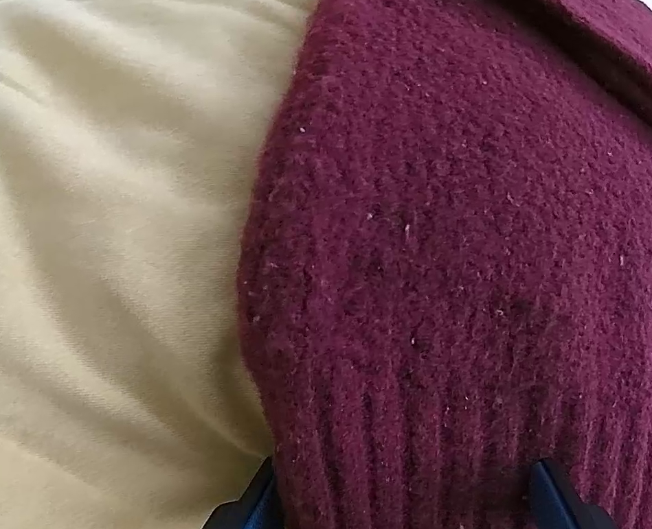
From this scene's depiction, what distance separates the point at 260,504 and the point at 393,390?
0.135ft

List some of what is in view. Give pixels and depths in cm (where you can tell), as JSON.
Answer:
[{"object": "dark red knitted sweater", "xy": [516, 248], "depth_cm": 11.2}, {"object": "yellow blanket", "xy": [29, 234]}]

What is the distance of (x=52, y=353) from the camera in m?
0.090

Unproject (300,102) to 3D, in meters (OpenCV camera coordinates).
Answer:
(-0.009, -0.046, 0.114)

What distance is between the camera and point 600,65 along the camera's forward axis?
152 millimetres

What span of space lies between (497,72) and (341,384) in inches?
4.88

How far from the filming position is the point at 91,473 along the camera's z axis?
85mm

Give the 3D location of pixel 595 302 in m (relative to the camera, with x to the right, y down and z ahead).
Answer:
(0.082, 0.009, 0.110)

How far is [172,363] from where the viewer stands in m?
0.095

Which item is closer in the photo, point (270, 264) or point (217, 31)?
point (270, 264)

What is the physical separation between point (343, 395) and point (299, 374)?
11mm

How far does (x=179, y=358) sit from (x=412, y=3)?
0.485 feet

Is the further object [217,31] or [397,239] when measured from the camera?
[217,31]

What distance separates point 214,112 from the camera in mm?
119

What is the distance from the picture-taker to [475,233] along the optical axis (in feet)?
0.366

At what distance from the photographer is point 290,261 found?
9.8 cm

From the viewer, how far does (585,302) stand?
10.9cm
